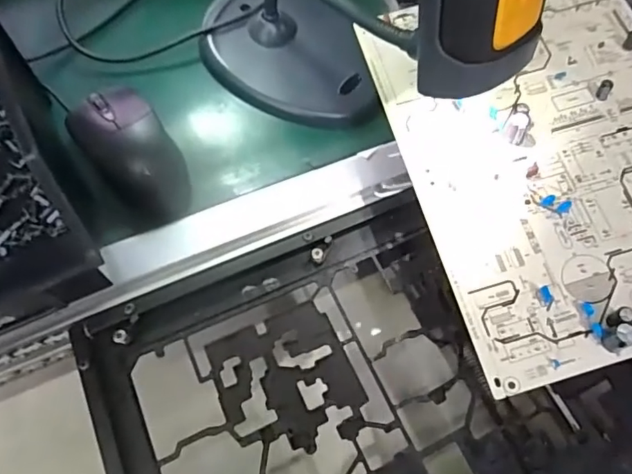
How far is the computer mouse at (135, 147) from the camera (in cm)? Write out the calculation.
Edge pixels: (89, 95), (185, 213)
Real span ≈ 11.3 cm
Apparent span = sqrt((185 - 89)^2 + (213 - 95)^2) = 152 px
Focal length ≈ 510 px
Depth = focal length * real span / apparent span = 510 * 11.3 / 152 = 37.9 cm
